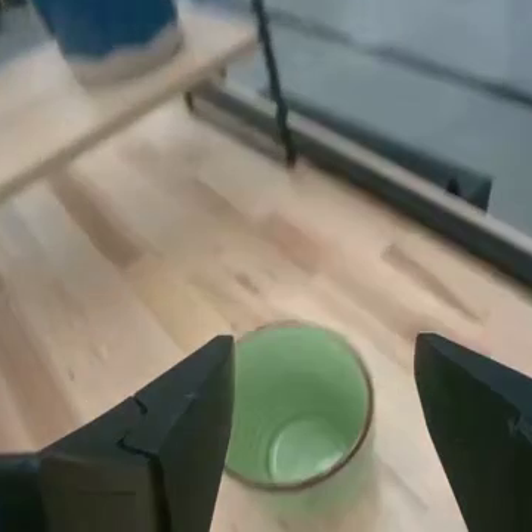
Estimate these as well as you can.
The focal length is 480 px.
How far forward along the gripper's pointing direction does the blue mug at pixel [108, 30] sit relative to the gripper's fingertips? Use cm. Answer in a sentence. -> Along where the gripper points, the separation between its tips and the blue mug at pixel [108, 30] is 31.0 centimetres.
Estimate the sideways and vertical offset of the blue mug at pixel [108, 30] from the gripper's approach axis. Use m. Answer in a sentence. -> To center the blue mug at pixel [108, 30] on the tool axis, the gripper moves 0.142 metres to the left and 0.098 metres up.
